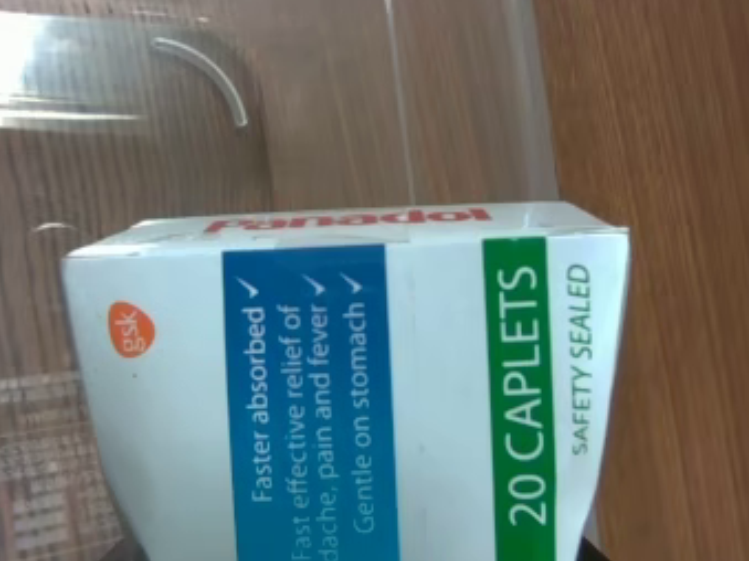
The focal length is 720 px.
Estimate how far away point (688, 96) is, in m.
0.286
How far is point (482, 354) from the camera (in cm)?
6.8
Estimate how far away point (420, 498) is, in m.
0.068
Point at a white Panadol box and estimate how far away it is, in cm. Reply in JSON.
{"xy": [347, 361], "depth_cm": 6.7}
